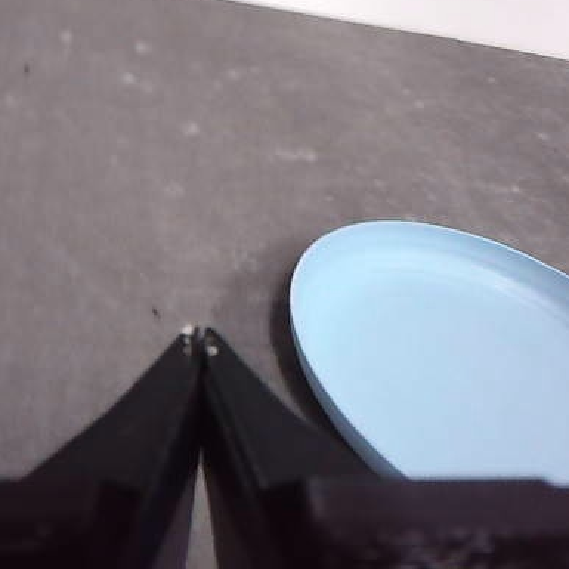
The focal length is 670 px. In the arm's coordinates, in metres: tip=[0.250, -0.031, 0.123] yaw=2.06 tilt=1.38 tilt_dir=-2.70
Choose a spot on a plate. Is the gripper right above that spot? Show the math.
Plate: at (484, 370)
Going straight down, the gripper lands: below the picture
Error right in the picture ~ 0.166 m
Error up in the picture ~ 0.140 m
Picture right, in the arm's axes = (cos(yaw), sin(yaw)) = (cos(2.06), sin(2.06)) = (-0.470, 0.883)
Picture up, in the arm's axes = (-sin(yaw), cos(yaw)) = (-0.883, -0.470)
Move = error right * picture right + error up * picture up = 0.166 * (-0.470, 0.883) + 0.140 * (-0.883, -0.470) = (-0.202, 0.081) m
Target = tip + move = (0.250, -0.031) + (-0.202, 0.081) = (0.048, 0.050) m
Distance to move = sqrt((-0.202)**2 + 0.081**2) = 0.218 m
Lined up (within 0.02 m)? 0.218 >= 0.02, so no
